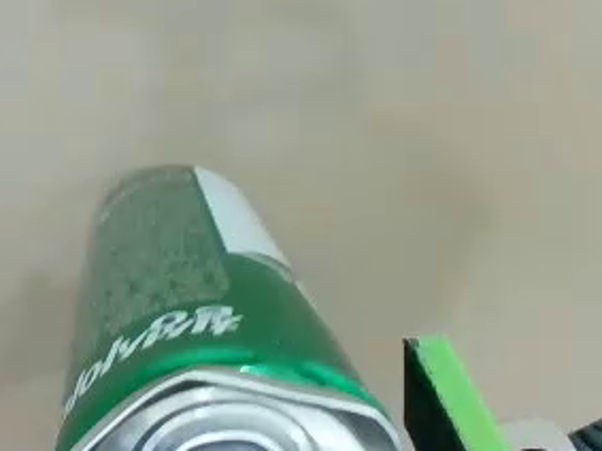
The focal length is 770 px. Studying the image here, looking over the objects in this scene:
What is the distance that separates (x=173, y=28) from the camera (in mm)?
215

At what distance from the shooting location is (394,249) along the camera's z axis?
25.1 cm

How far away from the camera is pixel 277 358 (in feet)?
0.350

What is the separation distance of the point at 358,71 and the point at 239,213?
0.077 m

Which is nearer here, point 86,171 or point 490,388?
point 86,171

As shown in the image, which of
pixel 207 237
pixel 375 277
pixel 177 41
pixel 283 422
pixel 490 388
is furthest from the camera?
pixel 490 388

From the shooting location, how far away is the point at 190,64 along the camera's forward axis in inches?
8.63

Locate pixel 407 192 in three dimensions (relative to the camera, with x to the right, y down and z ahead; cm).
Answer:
(3.4, -1.0, 24.7)

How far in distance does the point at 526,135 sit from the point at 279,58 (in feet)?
0.294

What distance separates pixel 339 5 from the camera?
22.7cm

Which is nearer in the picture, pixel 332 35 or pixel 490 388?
pixel 332 35

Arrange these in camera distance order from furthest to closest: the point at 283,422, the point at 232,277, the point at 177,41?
the point at 177,41, the point at 232,277, the point at 283,422

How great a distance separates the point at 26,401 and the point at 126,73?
0.109m

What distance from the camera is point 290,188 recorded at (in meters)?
0.236

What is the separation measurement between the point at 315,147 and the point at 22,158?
88 mm

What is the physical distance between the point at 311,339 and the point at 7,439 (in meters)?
0.157

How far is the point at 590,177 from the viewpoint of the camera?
26.5 centimetres

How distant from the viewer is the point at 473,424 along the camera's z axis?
123 mm

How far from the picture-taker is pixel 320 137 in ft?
0.771

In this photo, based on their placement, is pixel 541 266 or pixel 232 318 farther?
pixel 541 266

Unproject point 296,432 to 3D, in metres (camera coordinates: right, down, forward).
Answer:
(0.000, 0.029, 0.105)

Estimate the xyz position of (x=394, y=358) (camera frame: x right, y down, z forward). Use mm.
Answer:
(33, 45, 261)
